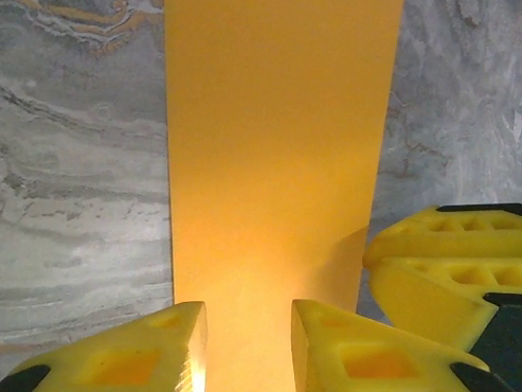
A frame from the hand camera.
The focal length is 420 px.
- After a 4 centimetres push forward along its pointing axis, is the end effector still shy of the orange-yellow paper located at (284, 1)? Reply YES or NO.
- YES
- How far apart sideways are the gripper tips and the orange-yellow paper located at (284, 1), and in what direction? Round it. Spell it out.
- right one centimetre
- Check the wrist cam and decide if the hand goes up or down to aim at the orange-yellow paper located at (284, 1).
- up
